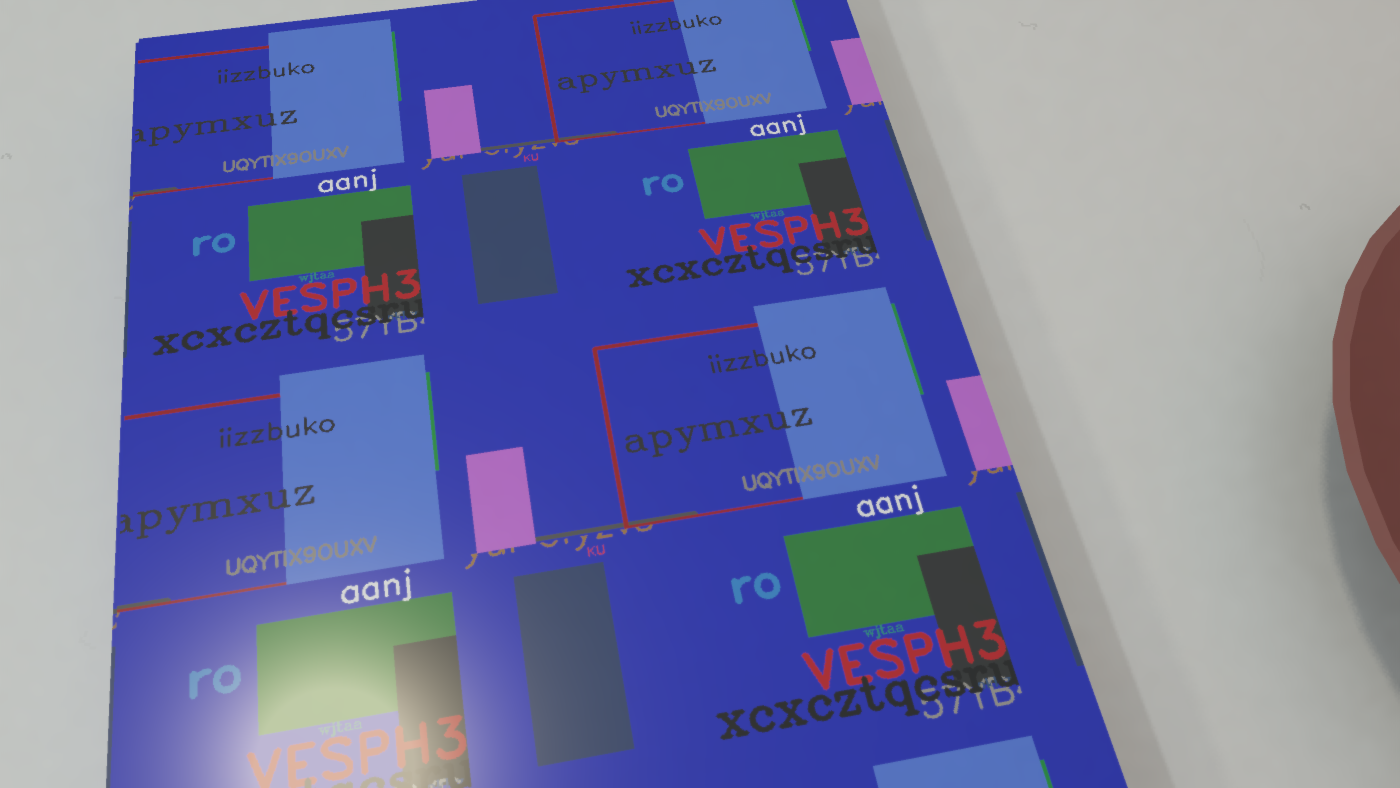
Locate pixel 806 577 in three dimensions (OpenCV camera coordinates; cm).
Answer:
(1.8, 3.0, 21.2)

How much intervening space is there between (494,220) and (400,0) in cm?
8.6

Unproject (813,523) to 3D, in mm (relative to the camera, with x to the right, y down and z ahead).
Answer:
(19, 22, 217)

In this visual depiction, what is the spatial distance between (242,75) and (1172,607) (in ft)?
0.690

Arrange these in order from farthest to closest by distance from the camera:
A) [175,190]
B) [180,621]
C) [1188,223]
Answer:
[1188,223]
[175,190]
[180,621]

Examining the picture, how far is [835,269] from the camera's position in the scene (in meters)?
0.245

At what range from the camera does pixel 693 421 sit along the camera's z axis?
0.227 m

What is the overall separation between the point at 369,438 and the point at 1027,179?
15.0cm

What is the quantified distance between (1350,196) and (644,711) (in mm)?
193

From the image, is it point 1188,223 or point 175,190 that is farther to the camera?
point 1188,223

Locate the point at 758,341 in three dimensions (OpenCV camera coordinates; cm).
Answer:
(1.1, -1.0, 23.6)

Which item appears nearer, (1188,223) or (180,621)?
(180,621)

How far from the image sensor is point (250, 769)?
194mm

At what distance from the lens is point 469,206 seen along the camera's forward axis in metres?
0.250

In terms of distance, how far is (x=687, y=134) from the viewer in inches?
10.28

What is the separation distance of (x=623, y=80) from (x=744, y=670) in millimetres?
129

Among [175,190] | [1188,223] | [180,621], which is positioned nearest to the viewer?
[180,621]

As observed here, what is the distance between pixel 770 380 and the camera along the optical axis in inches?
9.12

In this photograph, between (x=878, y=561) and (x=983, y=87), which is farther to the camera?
(x=983, y=87)

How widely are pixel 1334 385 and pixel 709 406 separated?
0.359 ft

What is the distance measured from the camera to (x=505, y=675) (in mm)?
202

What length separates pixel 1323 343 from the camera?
0.259 m

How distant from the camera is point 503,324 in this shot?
0.775 feet
